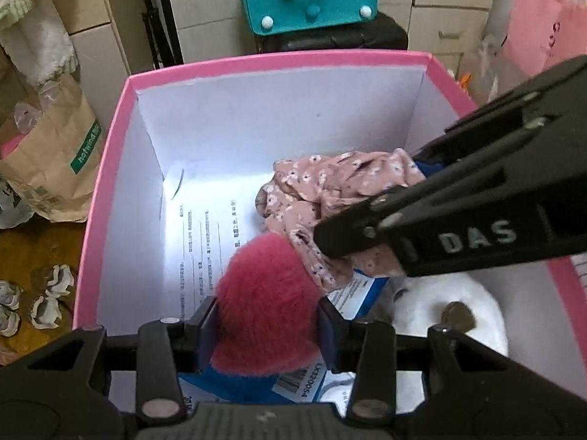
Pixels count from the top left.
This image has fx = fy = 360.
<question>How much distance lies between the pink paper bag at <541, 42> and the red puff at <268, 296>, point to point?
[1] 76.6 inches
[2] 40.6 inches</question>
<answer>[2]</answer>
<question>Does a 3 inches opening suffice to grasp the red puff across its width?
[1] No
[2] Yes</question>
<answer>[2]</answer>
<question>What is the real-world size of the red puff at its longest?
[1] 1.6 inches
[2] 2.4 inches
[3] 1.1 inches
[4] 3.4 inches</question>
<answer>[2]</answer>
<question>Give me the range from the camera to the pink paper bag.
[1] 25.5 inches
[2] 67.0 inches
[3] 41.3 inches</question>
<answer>[1]</answer>
